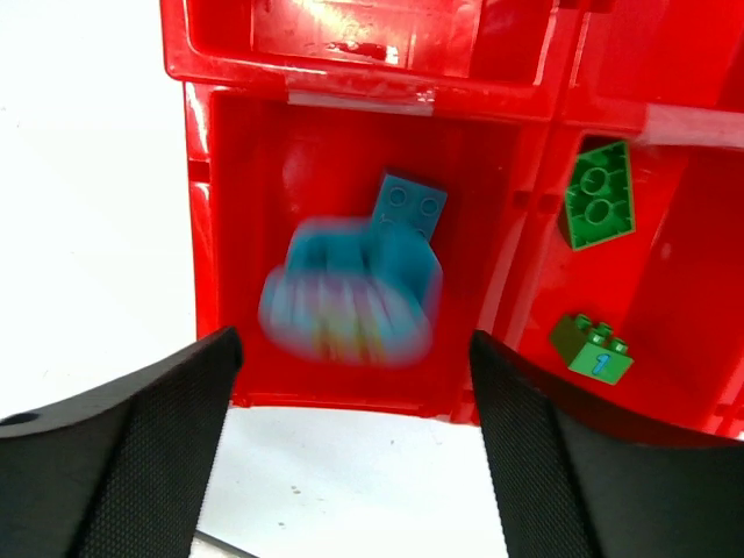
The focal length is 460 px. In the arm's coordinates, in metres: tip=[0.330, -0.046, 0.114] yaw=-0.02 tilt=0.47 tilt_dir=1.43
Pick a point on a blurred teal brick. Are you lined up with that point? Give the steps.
Blurred teal brick: at (349, 305)
Going straight down, the gripper lands at: (351, 301)
Gap right in the image ~ 0.000 m
Gap up in the image ~ -0.002 m
Image right, in the arm's axes = (cos(yaw), sin(yaw)) = (cos(-0.02), sin(-0.02)) = (1.000, -0.020)
Image up, in the arm's axes = (-sin(yaw), cos(yaw)) = (0.020, 1.000)
Move = gap right * image right + gap up * image up = 0.000 * (1.000, -0.020) + (-0.002) * (0.020, 1.000) = (0.000, -0.002) m
New position = tip + move = (0.330, -0.046) + (0.000, -0.002) = (0.330, -0.048) m
Length of the move = sqrt(0.000**2 + (-0.002)**2) = 0.002 m
Lined up (within 0.02 m)? 0.002 < 0.02, so yes
